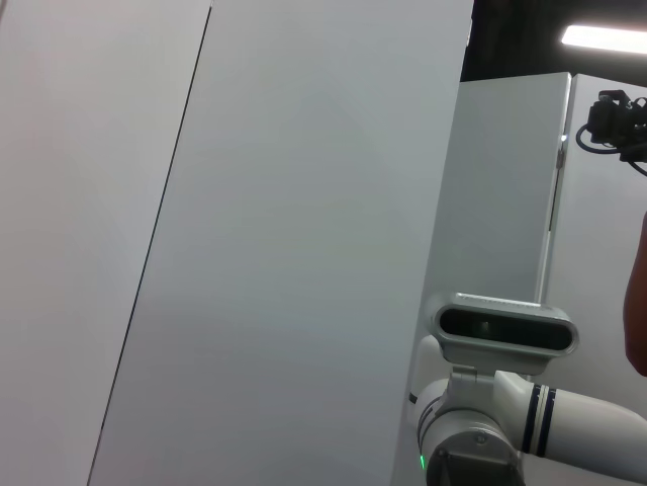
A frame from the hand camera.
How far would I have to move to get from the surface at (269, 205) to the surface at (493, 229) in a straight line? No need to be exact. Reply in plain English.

The vector from the surface at (269, 205) to the surface at (493, 229) has a length of 0.75 m.

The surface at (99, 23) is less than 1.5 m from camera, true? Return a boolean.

true

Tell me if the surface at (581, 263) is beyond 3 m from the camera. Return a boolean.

false

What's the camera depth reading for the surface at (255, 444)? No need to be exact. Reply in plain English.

Relative to the camera, the surface at (255, 444) sits at a depth of 0.82 m.

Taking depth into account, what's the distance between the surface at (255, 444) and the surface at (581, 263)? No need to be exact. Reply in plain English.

The distance of the surface at (255, 444) from the surface at (581, 263) is about 0.89 m.

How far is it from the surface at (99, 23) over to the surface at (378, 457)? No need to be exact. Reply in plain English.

From the surface at (99, 23) to the surface at (378, 457) it is 0.63 m.

